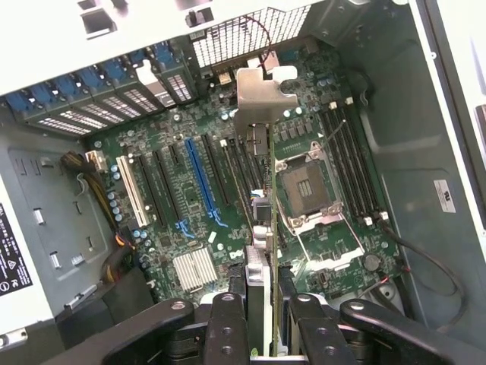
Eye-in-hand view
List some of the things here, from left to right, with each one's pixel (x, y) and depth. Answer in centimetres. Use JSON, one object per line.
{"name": "black cable bundle", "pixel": [74, 162], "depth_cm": 29.1}
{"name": "silver heatsink", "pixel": [196, 269], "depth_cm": 36.0}
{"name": "black cable bundle", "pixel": [376, 292], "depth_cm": 38.5}
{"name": "black cable bundle", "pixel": [407, 304], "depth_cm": 38.8}

